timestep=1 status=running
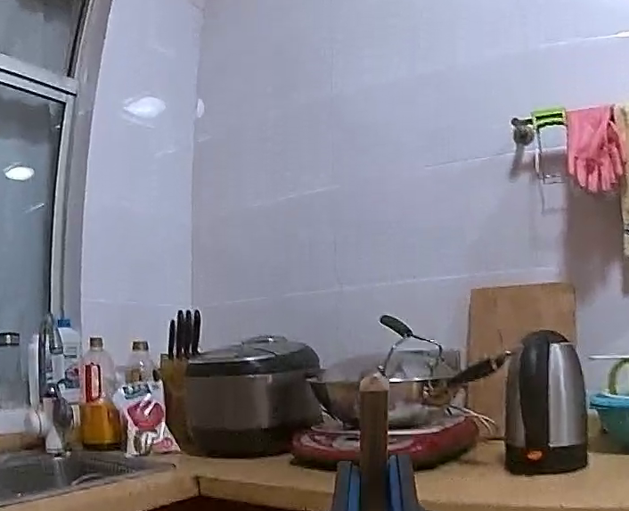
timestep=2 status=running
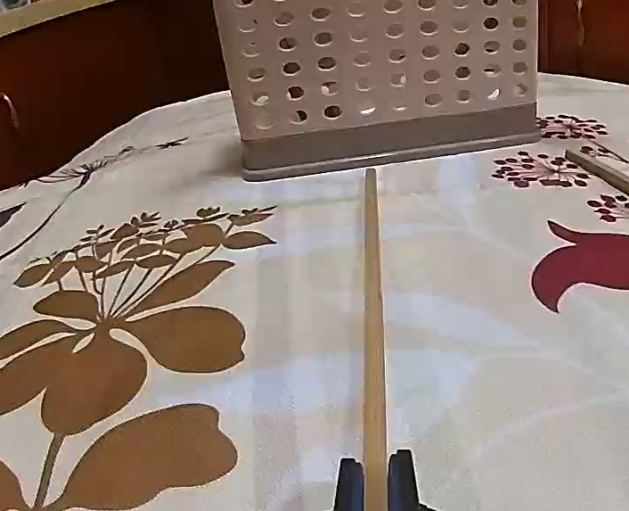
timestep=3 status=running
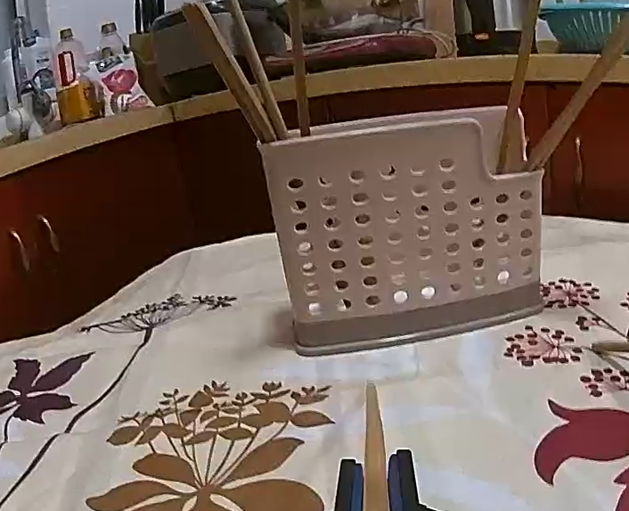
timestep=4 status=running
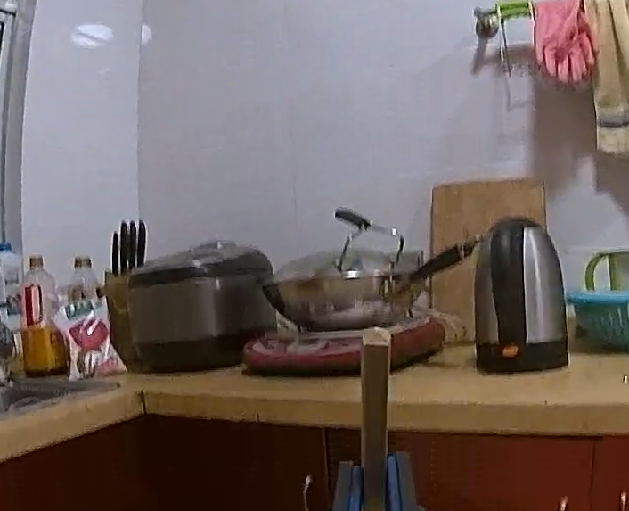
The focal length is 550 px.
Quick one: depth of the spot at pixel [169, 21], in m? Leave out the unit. 1.68
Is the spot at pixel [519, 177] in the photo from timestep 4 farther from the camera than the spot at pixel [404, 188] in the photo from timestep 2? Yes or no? Yes.
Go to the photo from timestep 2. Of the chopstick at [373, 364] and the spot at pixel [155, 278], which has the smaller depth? chopstick at [373, 364]
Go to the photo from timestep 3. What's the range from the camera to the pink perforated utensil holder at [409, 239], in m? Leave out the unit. 0.35
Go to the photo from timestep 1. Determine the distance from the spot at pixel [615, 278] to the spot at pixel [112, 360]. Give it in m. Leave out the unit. 1.23
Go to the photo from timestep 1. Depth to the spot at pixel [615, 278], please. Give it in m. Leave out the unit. 1.12
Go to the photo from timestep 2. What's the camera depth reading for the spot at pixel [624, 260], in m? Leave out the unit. 0.19
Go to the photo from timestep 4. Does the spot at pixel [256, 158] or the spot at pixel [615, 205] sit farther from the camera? spot at pixel [256, 158]
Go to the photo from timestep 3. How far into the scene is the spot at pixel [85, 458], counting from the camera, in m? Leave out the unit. 0.30
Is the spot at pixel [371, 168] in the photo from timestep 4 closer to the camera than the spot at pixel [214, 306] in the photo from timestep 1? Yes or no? Yes.
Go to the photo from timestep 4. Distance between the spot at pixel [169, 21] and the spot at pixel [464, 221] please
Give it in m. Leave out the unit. 1.20
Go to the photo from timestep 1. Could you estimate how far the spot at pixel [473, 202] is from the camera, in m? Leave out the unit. 1.34
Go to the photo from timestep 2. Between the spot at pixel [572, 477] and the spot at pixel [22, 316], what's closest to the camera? spot at pixel [572, 477]
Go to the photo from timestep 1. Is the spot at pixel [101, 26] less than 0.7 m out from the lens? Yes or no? No.
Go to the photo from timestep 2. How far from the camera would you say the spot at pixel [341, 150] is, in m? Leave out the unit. 0.31
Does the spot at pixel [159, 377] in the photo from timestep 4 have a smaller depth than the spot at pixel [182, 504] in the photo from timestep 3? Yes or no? No.
